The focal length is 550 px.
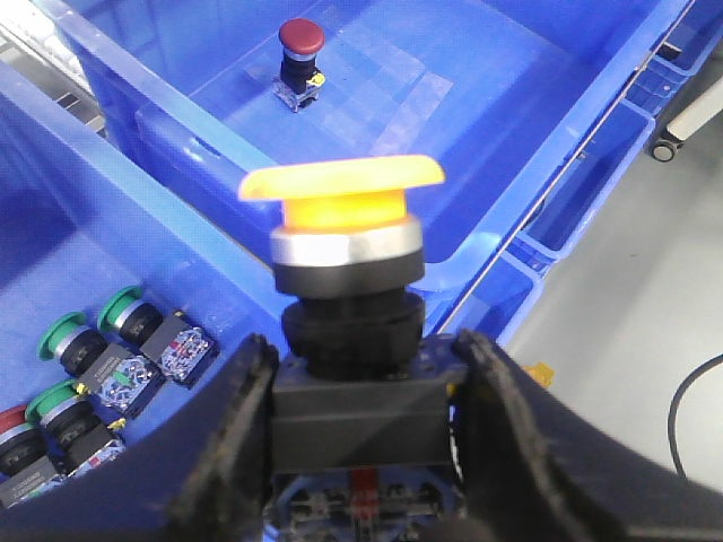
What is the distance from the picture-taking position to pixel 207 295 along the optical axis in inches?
12.53

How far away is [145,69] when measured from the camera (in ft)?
1.044

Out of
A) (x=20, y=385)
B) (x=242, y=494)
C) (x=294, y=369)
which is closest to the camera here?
(x=242, y=494)

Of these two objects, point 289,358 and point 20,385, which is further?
point 20,385

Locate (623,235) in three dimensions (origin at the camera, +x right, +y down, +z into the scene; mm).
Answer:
(675, -27, 1445)

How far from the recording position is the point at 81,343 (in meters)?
0.370

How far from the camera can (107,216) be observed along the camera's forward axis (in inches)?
13.56

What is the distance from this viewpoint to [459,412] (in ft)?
0.352

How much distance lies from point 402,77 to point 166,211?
0.354 meters

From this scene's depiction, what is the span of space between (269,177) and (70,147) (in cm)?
24.2

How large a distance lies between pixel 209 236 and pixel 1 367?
0.733 feet

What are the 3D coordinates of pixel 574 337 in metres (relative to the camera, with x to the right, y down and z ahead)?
(0.495, 0.213, 1.301)

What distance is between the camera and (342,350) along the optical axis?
102 millimetres

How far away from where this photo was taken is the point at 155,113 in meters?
0.324

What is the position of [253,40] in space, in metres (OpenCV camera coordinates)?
(-0.106, -0.201, 0.544)

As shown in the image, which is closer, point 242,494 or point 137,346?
point 242,494

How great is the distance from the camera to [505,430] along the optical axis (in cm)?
8.5

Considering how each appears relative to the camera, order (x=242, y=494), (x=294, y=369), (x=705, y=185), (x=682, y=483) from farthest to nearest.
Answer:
(x=705, y=185)
(x=294, y=369)
(x=242, y=494)
(x=682, y=483)

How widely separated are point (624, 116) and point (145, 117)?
1.083 metres

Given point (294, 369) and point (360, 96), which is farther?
point (360, 96)

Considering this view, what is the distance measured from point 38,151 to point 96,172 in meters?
0.082

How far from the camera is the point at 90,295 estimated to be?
1.364ft

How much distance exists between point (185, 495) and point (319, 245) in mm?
47
